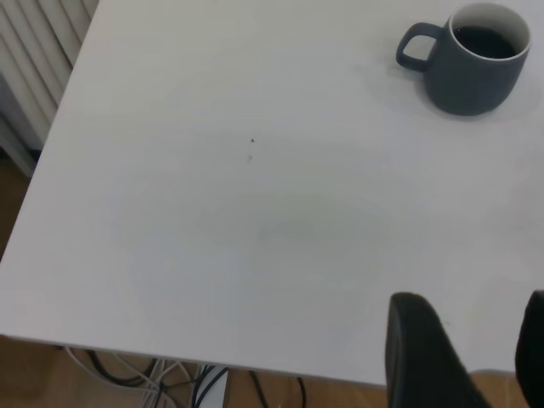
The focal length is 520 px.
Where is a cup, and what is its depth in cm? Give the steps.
Position in the image: (471, 70)
Endpoints: (445, 23), (508, 94)
Size in pixels = sqrt((508 - 445)^2 + (94 - 23)^2) = 95 px
Physical size: about 9.9 cm
Depth = focal length * physical size / size in pixels = 520 * 9.9 / 95 = 54.2 cm
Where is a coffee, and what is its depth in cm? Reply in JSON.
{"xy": [484, 42], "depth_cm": 55.2}
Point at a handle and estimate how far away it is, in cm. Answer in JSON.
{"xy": [422, 29], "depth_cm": 55.7}
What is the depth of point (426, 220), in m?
0.506
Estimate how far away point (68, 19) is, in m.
0.829
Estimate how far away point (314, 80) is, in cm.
58.4
